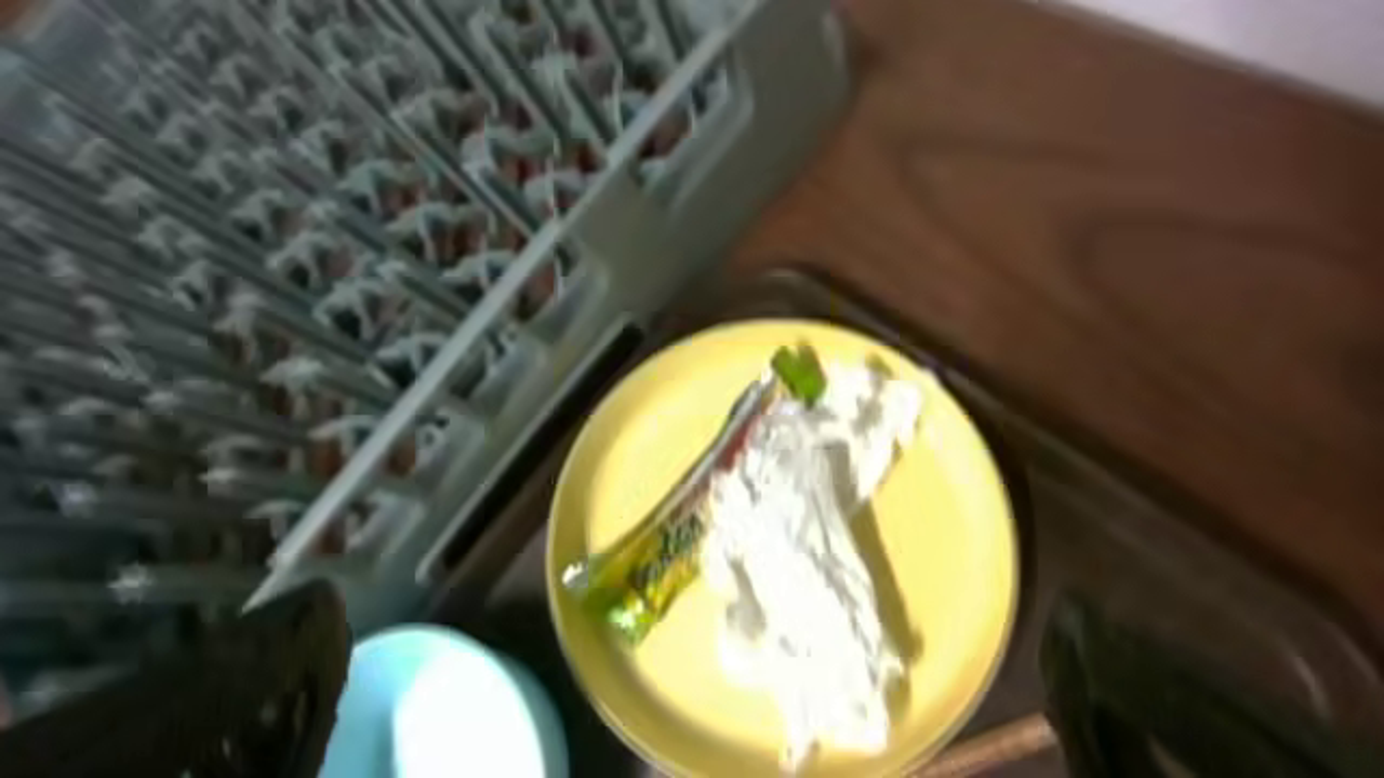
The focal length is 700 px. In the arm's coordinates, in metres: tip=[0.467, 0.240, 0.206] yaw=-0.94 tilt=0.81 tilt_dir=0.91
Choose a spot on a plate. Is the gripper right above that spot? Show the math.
Plate: at (695, 722)
Going straight down, the gripper lands at: (825, 641)
Gap right in the image ≈ -0.055 m
Gap up in the image ≈ -0.032 m
Image right, in the arm's axes = (cos(yaw), sin(yaw)) = (cos(-0.94), sin(-0.94)) = (0.590, -0.808)
Image up, in the arm's axes = (-sin(yaw), cos(yaw)) = (0.808, 0.590)
Move = gap right × image right + gap up × image up = -0.055 × (0.590, -0.808) + (-0.032) × (0.808, 0.590) = (-0.058, 0.026) m
Target = tip + move = (0.467, 0.240) + (-0.058, 0.026) = (0.409, 0.266) m
Length of the move = √((-0.058)² + 0.026²) = 0.064 m
Lined up (within 0.02 m)? 0.064 ≥ 0.02, so no
